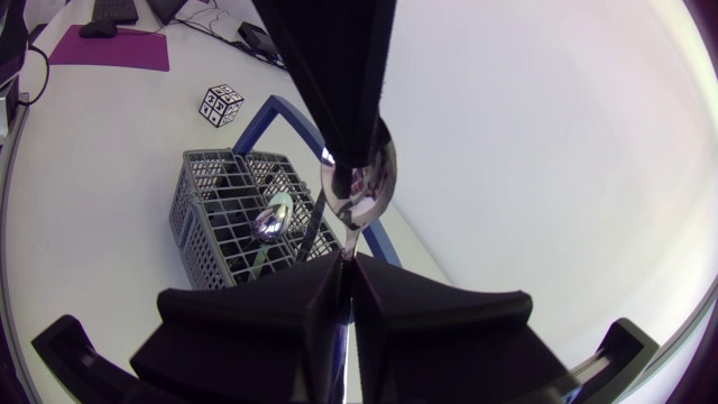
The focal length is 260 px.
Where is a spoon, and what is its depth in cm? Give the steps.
Position in the image: (357, 189)
Edges: (328, 205), (391, 198)
Size in the image = sqrt((391 - 328)**2 + (205 - 198)**2) = 63 px
Real size ~ 2.1 cm
Depth = focal length * real size / size in the image = 260 * 2.1 / 63 = 8.7 cm
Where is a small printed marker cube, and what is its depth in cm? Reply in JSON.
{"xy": [222, 101], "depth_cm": 42.9}
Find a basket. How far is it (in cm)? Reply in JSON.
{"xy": [228, 184], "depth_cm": 24.3}
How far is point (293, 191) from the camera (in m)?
0.303
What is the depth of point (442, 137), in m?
0.689
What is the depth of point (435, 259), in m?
0.724
